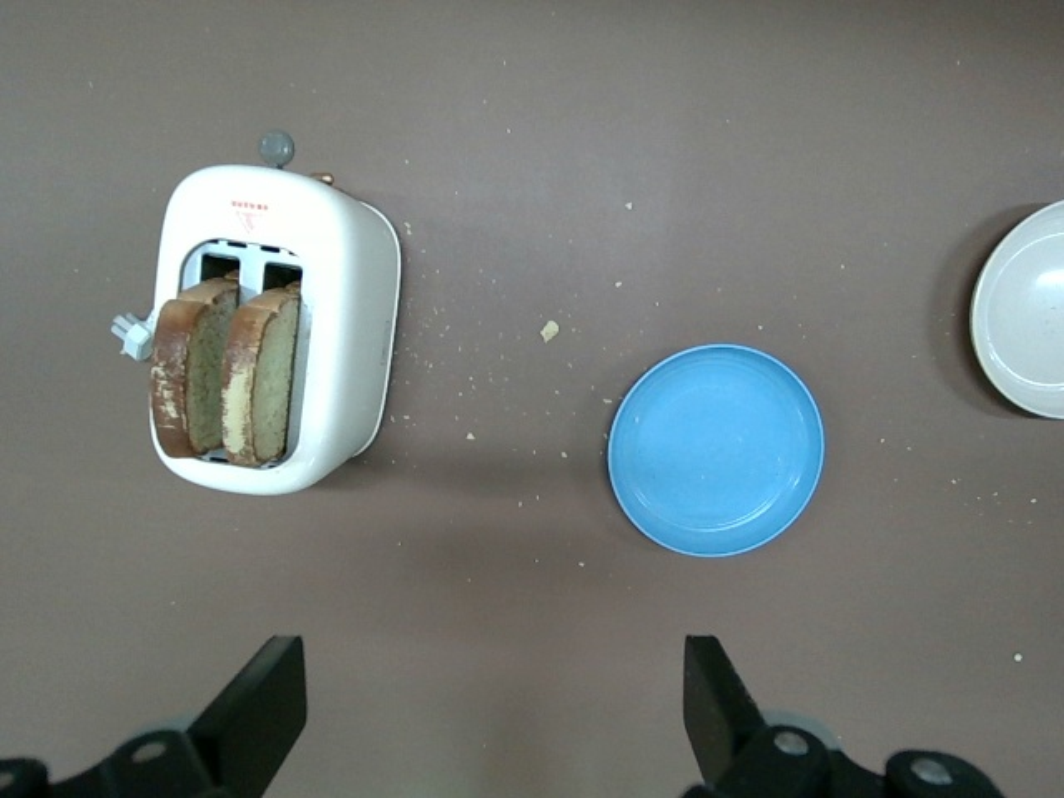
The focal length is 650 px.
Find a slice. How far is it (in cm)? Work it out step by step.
Pixel: (193, 320)
Edges: (179, 455), (199, 284)
Size in the image = sqrt((199 - 179)**2 + (455 - 284)**2) = 172 px
Physical size ~ 10.6 cm
Distance = focal length * physical size / size in the image = 650 * 10.6 / 172 = 40.1 cm
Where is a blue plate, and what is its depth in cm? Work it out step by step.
Pixel: (719, 431)
Edges: (609, 450), (823, 450)
Size in the image = 823 - 609 = 214 px
Physical size ~ 19.8 cm
Distance = focal length * physical size / size in the image = 650 * 19.8 / 214 = 60.1 cm
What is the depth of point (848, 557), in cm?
62.5
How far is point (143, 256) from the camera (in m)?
0.57
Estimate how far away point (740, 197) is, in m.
0.57
